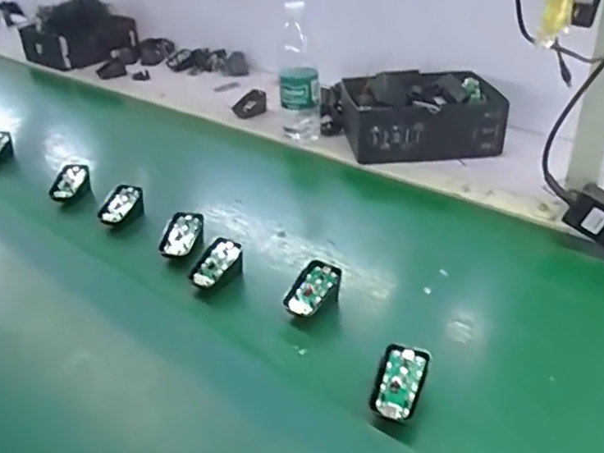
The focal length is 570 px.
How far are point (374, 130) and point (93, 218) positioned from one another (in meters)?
0.448

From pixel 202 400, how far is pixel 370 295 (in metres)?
0.218

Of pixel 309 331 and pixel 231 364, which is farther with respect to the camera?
pixel 309 331

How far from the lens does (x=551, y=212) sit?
74.8 cm

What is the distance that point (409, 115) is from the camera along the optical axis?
2.917 ft

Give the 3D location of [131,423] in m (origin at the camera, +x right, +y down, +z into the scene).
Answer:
(-0.161, 0.186, 0.541)

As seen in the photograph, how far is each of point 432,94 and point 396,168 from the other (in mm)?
146

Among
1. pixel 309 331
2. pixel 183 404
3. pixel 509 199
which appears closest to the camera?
pixel 183 404

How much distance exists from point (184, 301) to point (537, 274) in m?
0.500

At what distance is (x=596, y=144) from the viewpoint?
67.4 centimetres

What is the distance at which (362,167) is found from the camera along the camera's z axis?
0.890 metres

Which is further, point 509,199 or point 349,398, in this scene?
point 509,199

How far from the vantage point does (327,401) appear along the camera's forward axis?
1.860 feet

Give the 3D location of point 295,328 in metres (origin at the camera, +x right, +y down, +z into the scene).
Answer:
(-0.007, 0.109, 0.613)

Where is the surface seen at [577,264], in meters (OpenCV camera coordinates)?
(0.364, 0.050, 0.752)

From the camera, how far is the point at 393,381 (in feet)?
1.671

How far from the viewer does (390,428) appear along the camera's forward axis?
1.658ft

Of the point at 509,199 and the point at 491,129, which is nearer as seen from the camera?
the point at 509,199

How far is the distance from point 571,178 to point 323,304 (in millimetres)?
349

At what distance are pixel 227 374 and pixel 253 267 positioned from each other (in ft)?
0.552

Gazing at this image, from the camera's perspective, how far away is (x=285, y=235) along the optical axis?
0.765m

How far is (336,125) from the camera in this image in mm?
1045

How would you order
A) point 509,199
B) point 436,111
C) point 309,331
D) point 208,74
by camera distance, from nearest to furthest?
point 309,331
point 509,199
point 436,111
point 208,74
